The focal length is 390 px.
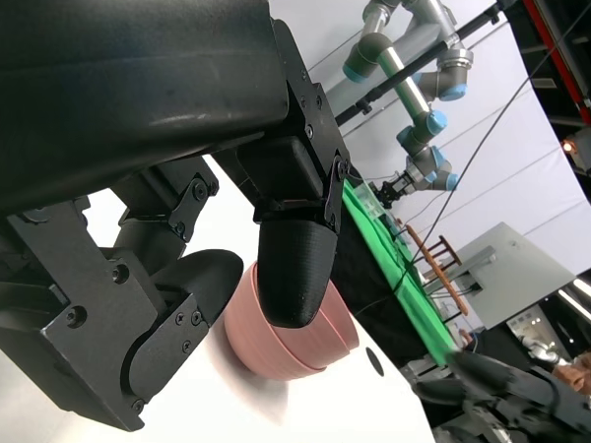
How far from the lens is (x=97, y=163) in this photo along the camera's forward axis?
2.45 inches

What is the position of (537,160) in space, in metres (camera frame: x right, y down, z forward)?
(1.371, -0.344, 2.195)

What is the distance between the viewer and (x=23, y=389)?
0.180 meters

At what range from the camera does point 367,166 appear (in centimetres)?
210.3

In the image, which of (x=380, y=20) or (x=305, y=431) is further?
(x=380, y=20)

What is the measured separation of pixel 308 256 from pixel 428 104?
4.501ft

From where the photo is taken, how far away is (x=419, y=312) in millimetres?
1120

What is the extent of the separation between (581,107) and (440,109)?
287.6 centimetres

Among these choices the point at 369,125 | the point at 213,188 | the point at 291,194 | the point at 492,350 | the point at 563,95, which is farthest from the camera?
the point at 563,95

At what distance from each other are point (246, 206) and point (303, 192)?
0.516 metres

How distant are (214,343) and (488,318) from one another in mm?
1449

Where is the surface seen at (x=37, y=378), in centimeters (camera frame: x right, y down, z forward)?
(-5.6, 3.4, 8.4)

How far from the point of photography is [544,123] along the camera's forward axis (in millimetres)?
2125

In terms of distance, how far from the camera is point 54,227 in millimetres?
71

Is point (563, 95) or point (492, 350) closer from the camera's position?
point (492, 350)

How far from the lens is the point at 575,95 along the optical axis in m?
3.929

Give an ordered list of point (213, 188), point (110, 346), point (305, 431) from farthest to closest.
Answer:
point (305, 431) > point (213, 188) > point (110, 346)

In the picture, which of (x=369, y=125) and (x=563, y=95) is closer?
(x=369, y=125)

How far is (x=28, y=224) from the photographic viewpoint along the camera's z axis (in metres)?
0.067

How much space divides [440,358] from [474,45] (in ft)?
5.366

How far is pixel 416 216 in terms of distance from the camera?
7.080 feet

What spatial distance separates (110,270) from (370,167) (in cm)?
209.2

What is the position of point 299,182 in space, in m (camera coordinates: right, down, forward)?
(0.001, -0.013, 0.128)
